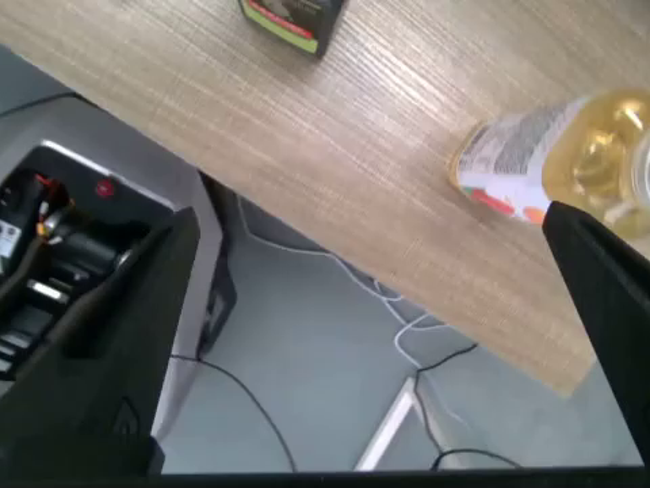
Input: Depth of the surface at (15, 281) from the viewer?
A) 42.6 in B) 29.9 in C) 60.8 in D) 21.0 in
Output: B
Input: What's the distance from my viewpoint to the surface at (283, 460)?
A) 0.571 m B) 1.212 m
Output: B
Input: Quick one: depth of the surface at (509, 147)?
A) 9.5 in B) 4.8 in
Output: A
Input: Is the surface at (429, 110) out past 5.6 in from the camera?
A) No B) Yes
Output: B
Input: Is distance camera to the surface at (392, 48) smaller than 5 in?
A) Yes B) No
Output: B
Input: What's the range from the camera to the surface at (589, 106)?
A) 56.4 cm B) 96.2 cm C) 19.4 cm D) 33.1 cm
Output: C
